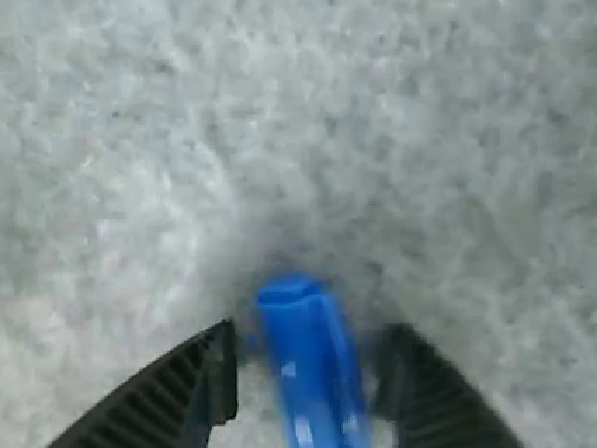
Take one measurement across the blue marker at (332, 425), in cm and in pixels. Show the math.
Physical size ~ 1.5 cm
Endpoints: (288, 436), (365, 418)
Size in the image = sqrt((365 - 288)**2 + (436 - 418)**2) = 79 px
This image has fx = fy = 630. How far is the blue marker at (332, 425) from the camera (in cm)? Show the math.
Depth = focal length * physical size / size in the image = 630 * 1.5 / 79 = 12.0 cm
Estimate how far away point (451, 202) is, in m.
0.12
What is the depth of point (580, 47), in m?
0.11
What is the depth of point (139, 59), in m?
0.11
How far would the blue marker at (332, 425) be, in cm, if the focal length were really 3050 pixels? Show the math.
Depth = focal length * physical size / size in the image = 3050 * 1.5 / 79 = 57.9 cm
